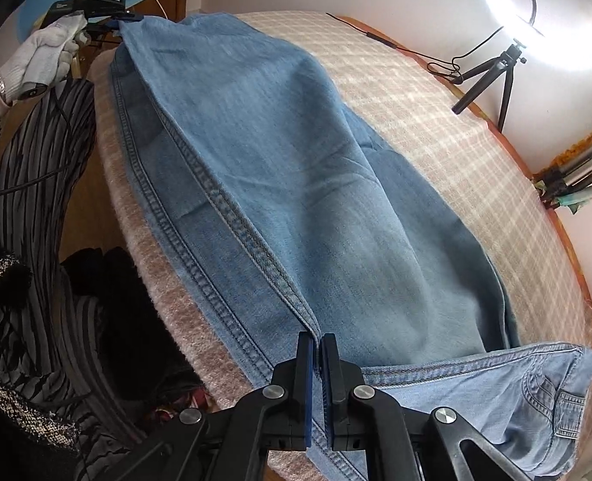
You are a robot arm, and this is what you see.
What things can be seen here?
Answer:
There are blue denim pants, a checked cloth, black gripper fingers, a bright light on a black tripod, black cables, a white glove and dark striped fabric.
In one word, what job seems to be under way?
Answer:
Folding
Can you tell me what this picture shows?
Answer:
A gripper is holding the edge of a pair of blue jeans laid out on a surface covered with a checked cloth, with a bright lamp on a small tripod nearby.
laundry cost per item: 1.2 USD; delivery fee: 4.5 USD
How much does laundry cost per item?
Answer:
Laundry costs 1.2 USD per item.
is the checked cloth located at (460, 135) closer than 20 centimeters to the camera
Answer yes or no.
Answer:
no
